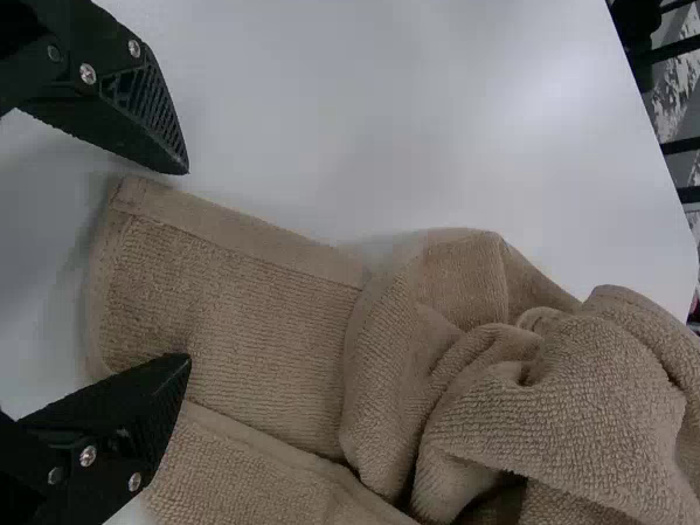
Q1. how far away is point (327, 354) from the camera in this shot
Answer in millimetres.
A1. 226 mm

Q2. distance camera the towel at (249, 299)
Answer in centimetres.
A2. 20.6 cm

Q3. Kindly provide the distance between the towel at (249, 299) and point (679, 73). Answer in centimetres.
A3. 376.1 cm

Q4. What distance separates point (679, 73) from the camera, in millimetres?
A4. 2963 mm

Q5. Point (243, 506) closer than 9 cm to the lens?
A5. no

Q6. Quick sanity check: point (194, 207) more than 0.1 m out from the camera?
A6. yes

